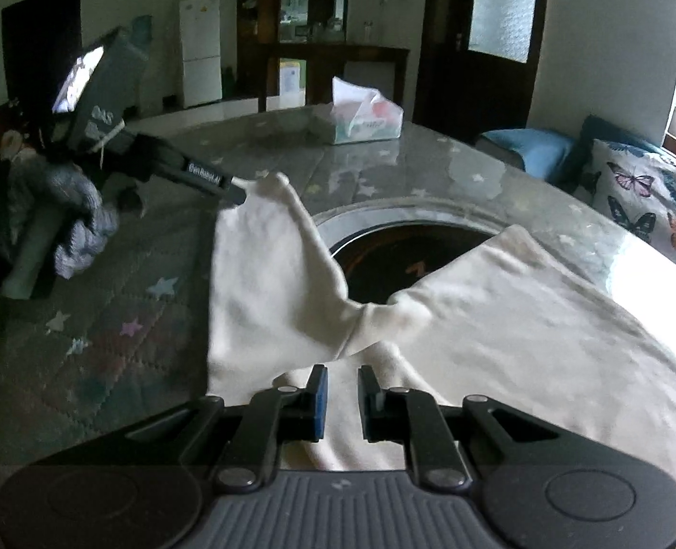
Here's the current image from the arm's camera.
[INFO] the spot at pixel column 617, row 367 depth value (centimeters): 20
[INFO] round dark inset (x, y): column 413, row 248
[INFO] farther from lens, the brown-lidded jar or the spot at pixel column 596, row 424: Brown-lidded jar not found.
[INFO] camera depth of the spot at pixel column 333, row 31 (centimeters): 252
